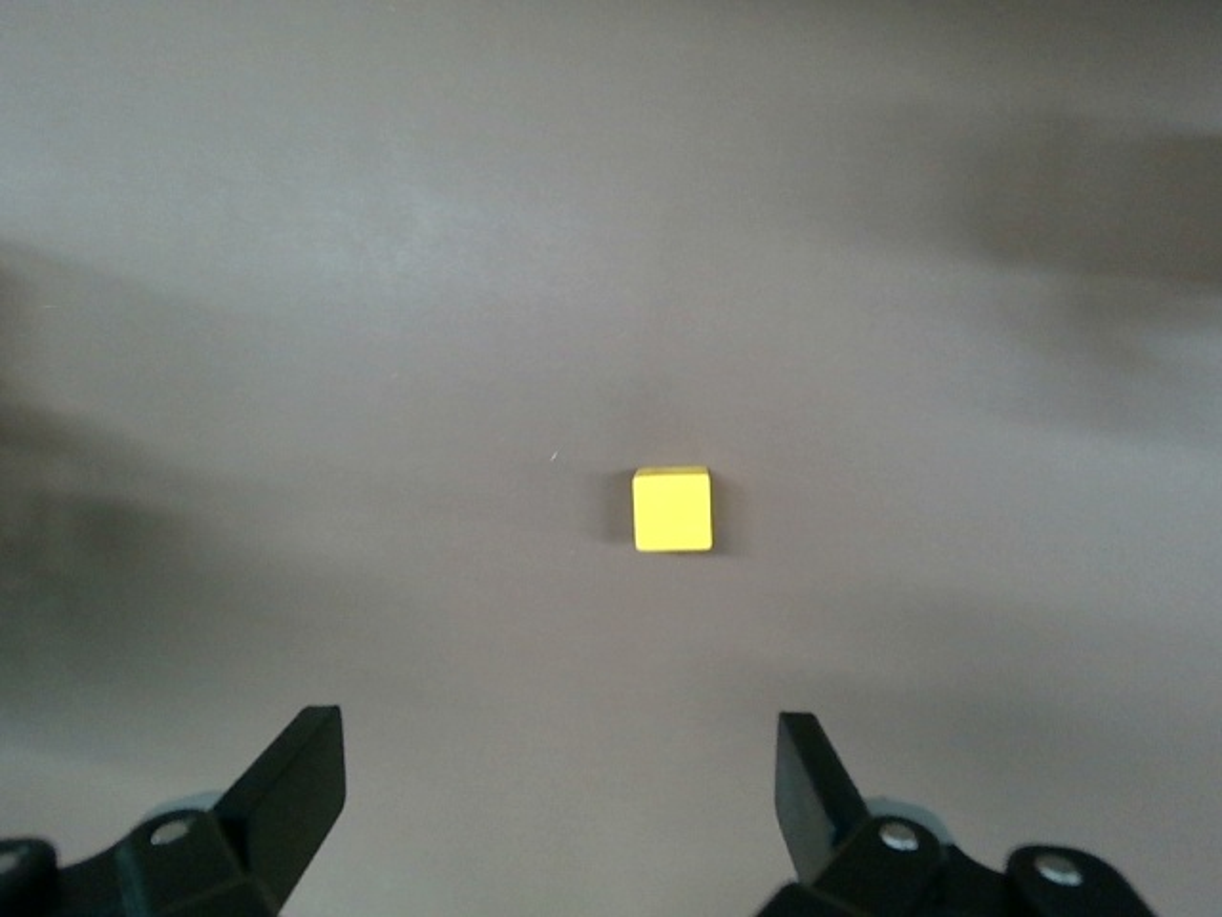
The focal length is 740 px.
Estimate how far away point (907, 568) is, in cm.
51.6
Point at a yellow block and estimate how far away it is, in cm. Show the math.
Location: (673, 497)
Edges: (672, 469), (672, 551)
Apparent size = 551 − 469 = 82 px
Real size ≈ 5.4 cm
Depth = focal length × real size ÷ apparent size = 740 × 5.4 ÷ 82 = 48.7 cm
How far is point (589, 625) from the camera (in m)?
0.545
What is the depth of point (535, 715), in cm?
55.7
